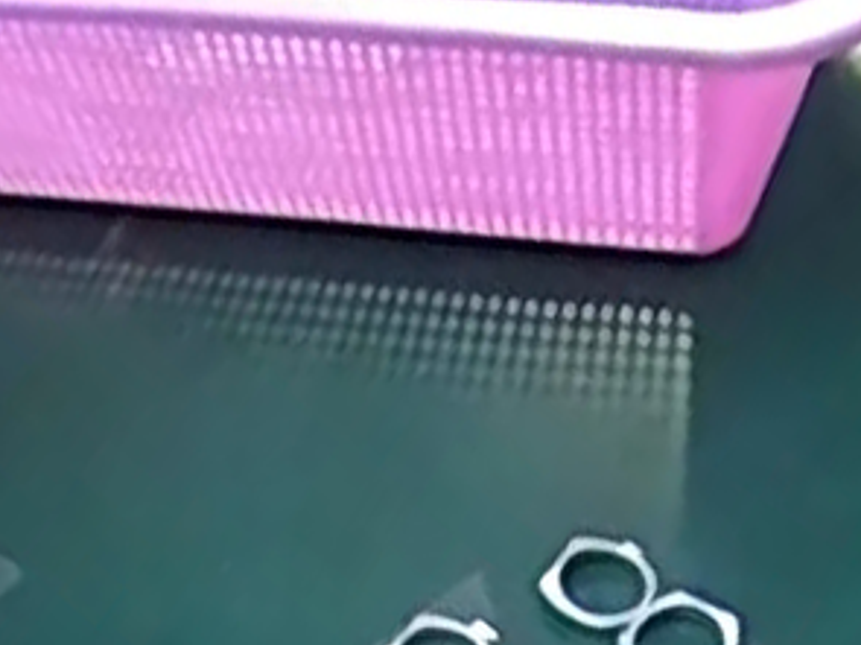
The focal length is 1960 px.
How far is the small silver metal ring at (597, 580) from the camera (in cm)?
38.5
